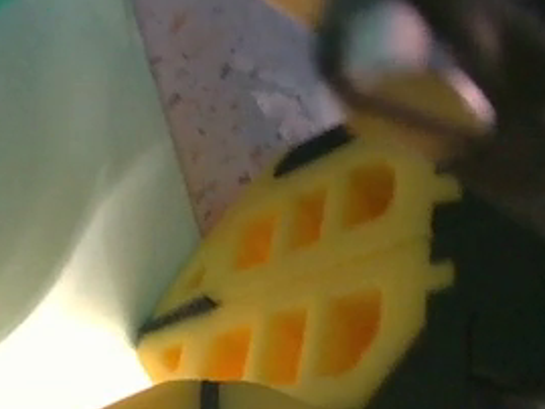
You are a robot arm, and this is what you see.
So how far away from us is the spot at pixel (517, 260) in this picture (cm)? Answer in JSON. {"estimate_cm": 8.4}
How much distance separates the camera from the spot at pixel (92, 86) (cm)? Answer in JSON. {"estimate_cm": 10.5}
Which is nearer to the camera, would you say: the spot at pixel (197, 162) or the spot at pixel (509, 369)? Answer in JSON. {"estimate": "spot at pixel (509, 369)"}
I want to know how far the spot at pixel (73, 272) is from the camera. In cm, please. Answer in JSON. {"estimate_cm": 11.9}
